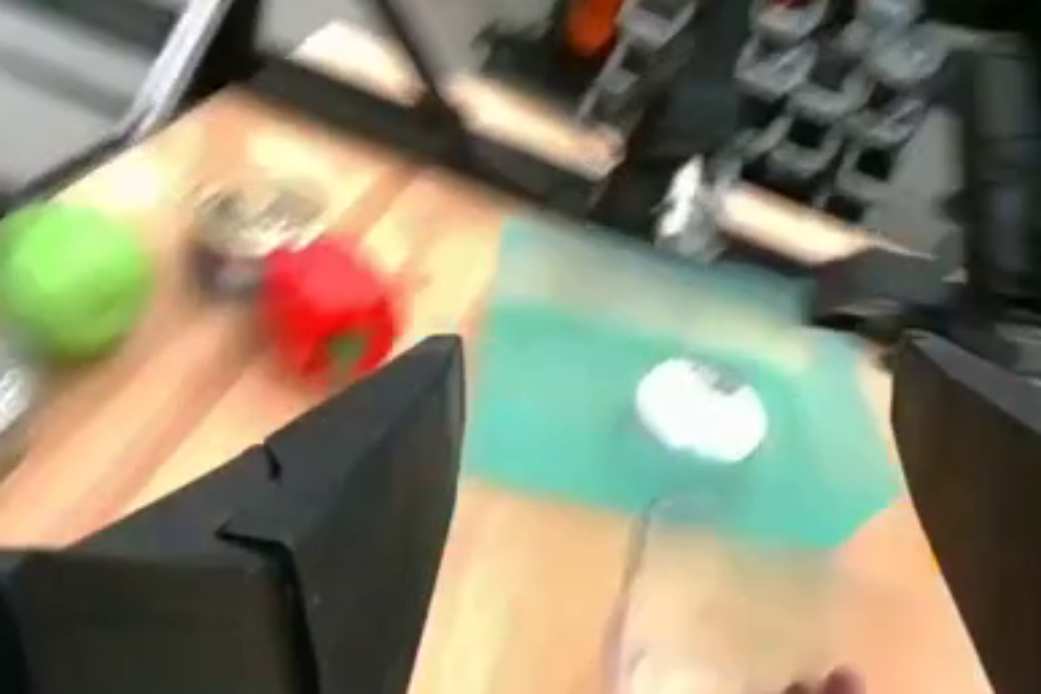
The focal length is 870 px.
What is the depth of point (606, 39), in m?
2.702
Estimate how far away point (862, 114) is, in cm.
235.8
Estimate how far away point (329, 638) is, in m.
0.066
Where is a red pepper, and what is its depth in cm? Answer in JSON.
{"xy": [332, 324], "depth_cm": 47.8}
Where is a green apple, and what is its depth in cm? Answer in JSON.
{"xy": [63, 259], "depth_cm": 43.5}
